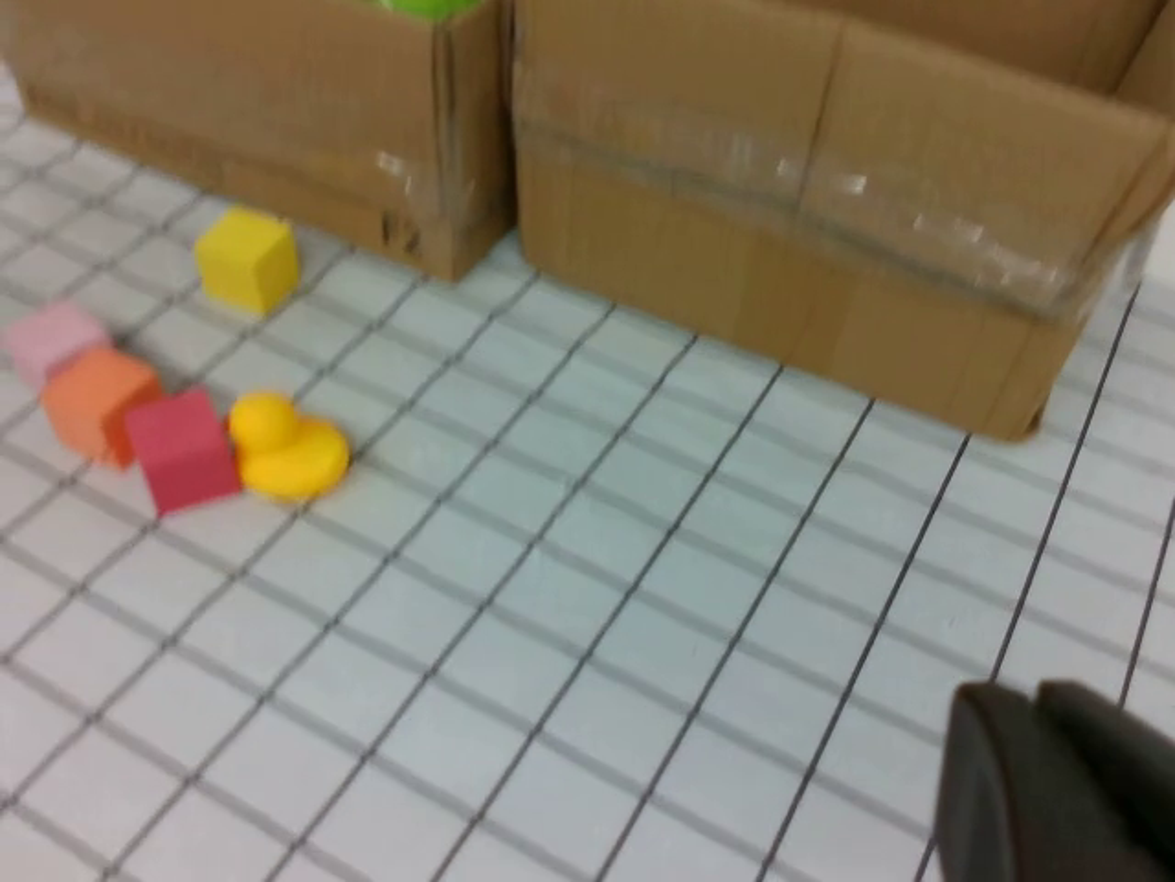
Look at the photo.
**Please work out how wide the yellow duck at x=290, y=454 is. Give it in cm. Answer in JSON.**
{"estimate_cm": 5.1}

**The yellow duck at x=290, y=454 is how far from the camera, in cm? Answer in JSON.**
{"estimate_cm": 47.4}

